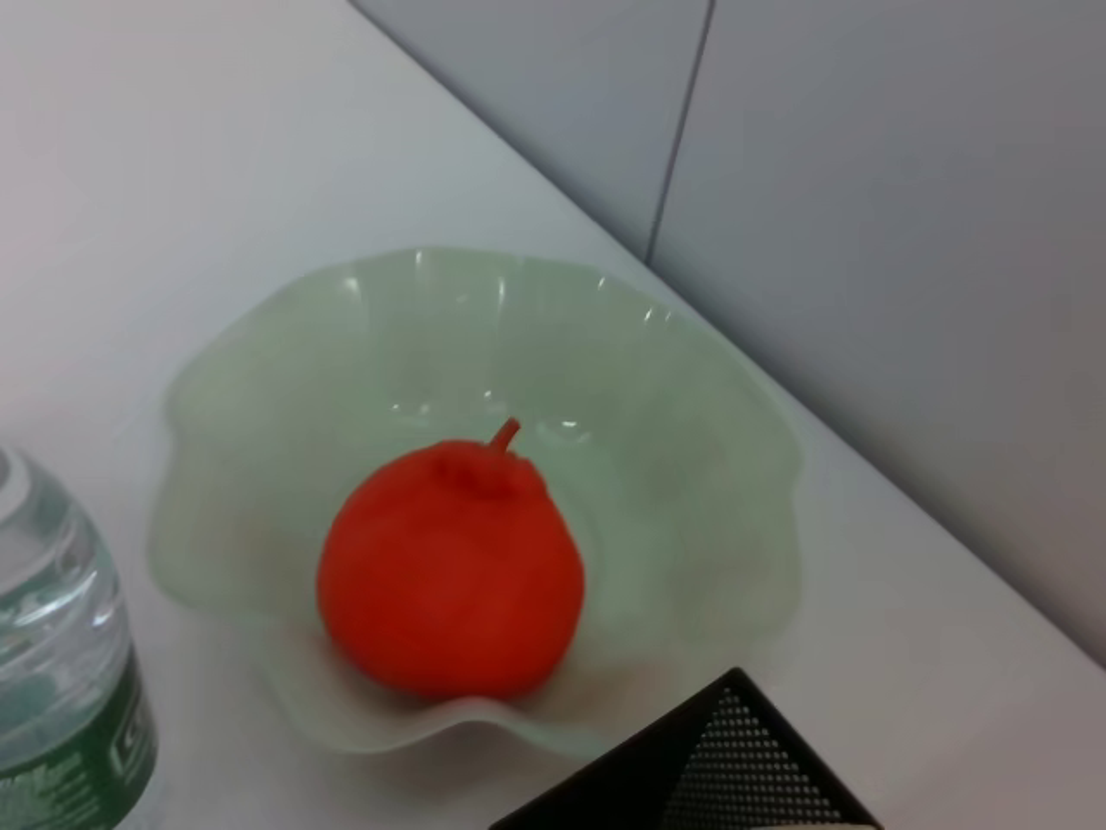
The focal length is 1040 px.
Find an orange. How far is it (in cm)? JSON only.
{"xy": [453, 568], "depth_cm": 30.7}
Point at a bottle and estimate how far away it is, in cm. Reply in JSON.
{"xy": [61, 694], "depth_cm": 22.6}
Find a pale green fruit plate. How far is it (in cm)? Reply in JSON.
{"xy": [692, 434], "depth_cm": 39.3}
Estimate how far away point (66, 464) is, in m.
0.39
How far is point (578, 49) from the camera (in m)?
0.51
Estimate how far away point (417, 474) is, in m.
0.33
